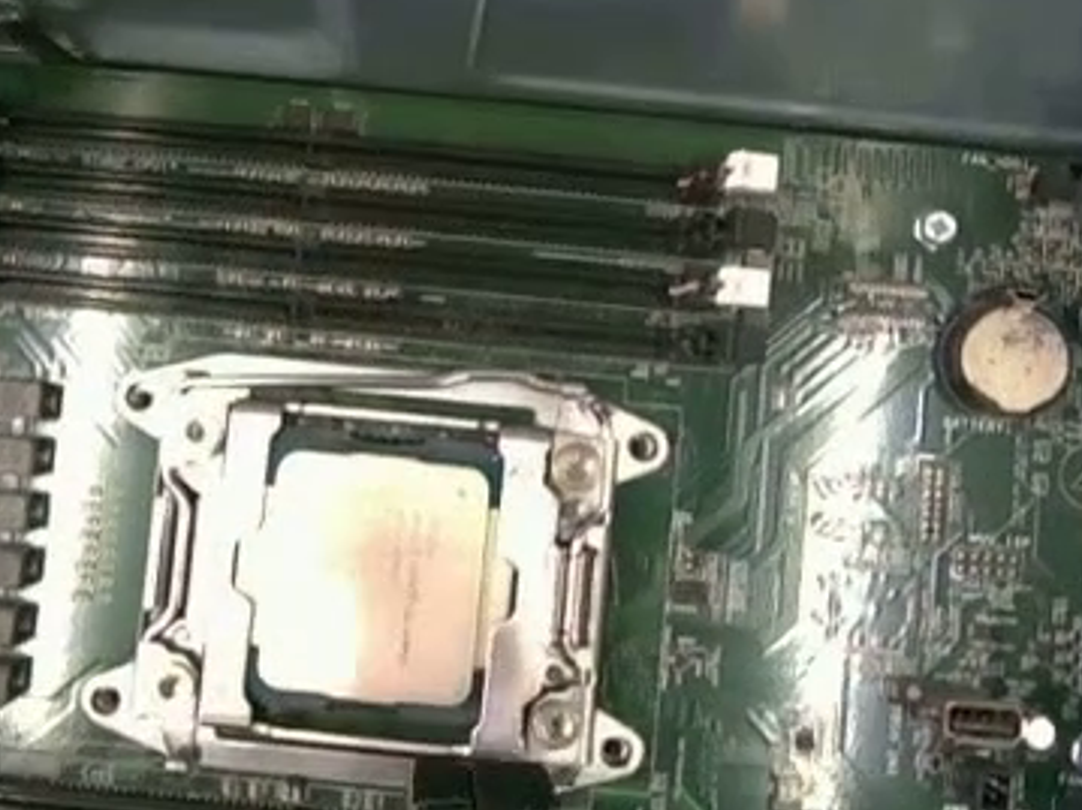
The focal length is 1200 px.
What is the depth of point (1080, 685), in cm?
22.3
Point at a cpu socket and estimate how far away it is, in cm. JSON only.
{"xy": [381, 543], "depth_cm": 21.8}
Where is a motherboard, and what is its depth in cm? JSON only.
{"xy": [91, 462], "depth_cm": 22.7}
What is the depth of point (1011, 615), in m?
0.224
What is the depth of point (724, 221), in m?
0.217
